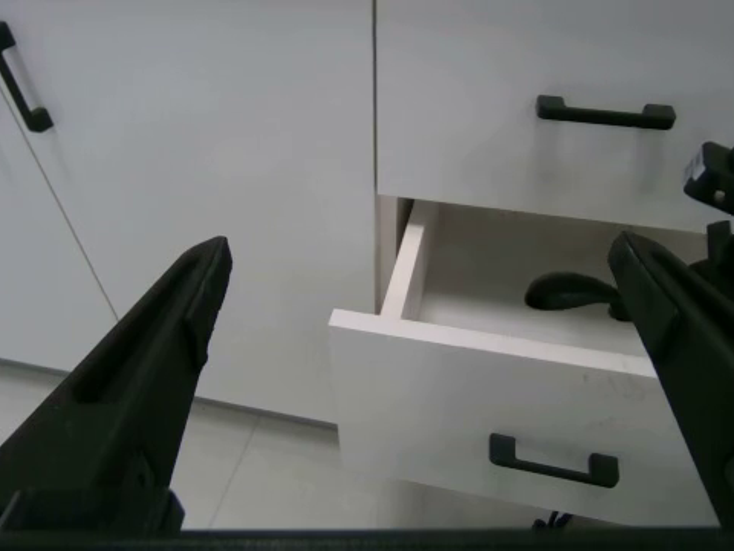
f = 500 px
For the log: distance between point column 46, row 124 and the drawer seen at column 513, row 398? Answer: Approximately 51.8 centimetres.
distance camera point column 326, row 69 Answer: It's roughly 42.2 centimetres from the lens.
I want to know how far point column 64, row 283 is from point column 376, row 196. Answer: It comes to 46.8 centimetres.
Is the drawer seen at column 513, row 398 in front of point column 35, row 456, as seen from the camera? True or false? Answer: false
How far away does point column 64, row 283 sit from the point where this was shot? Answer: It's 68.9 centimetres away.
